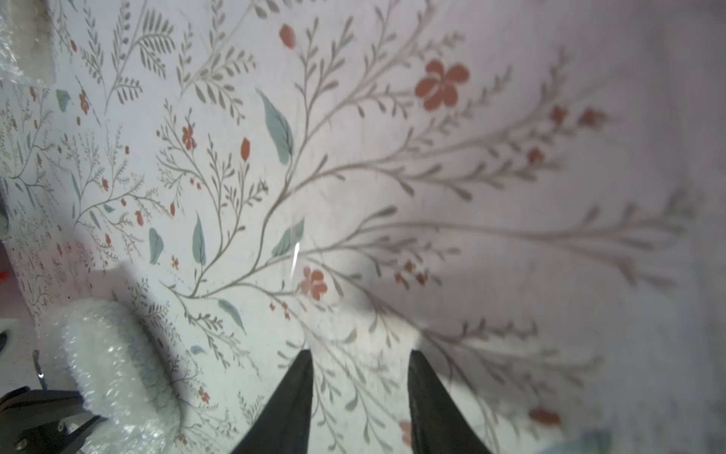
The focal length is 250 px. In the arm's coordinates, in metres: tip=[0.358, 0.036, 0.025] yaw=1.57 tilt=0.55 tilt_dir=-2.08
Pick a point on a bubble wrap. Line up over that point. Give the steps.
Bubble wrap: pixel (99, 358)
Spot straight below the gripper: (378, 343)
Offset right in the image: about -0.215 m
Offset up in the image: about -0.066 m
Image right, in the arm's axes = (cos(yaw), sin(yaw)) = (cos(1.57), sin(1.57)) = (0.001, 1.000)
Image up, in the arm's axes = (-sin(yaw), cos(yaw)) = (-1.000, 0.001)
Move = offset right * image right + offset up * image up = -0.215 * (0.001, 1.000) + (-0.066) * (-1.000, 0.001) = (0.066, -0.215) m
Goal = tip + move = (0.358, 0.036) + (0.066, -0.215) = (0.424, -0.179) m
Length of the move = sqrt(0.066^2 + (-0.215)^2) = 0.225 m
Lined up before moving (within 0.02 m)? 0.225 >= 0.02, so no
